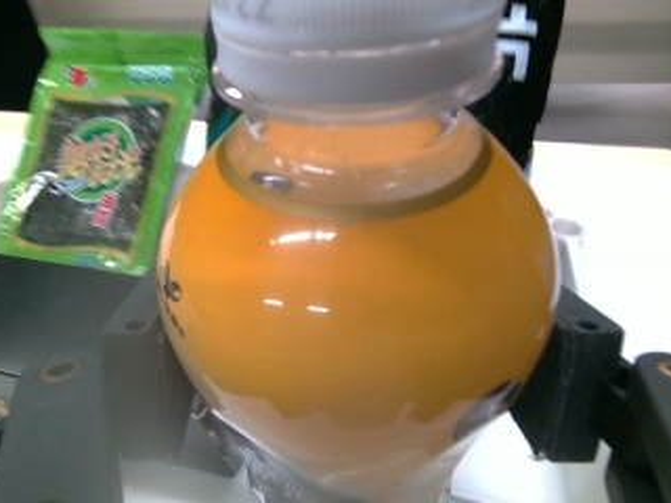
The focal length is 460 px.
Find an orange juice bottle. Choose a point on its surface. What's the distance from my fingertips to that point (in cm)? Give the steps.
Where the fingertips would meet: at (332, 277), depth ~ 11.2 cm
Orange juice bottle: at (357, 267), depth ~ 5.3 cm
Ahead = object depth - fingertip depth = 5.3 - 11.2 = -5.9 cm
Right of the fingertips ~ -0.2 cm
Down from the fingertips ~ -0.5 cm
Total distance = sqrt(ahead**2 + right**2 + down**2) = sqrt((-5.9)**2 + (-0.2)**2 + (-0.5)**2) = 5.9 cm
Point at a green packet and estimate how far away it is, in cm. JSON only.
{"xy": [122, 78], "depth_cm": 26.0}
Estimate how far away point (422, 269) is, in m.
0.053
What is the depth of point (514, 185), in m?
0.062
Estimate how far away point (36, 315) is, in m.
0.163
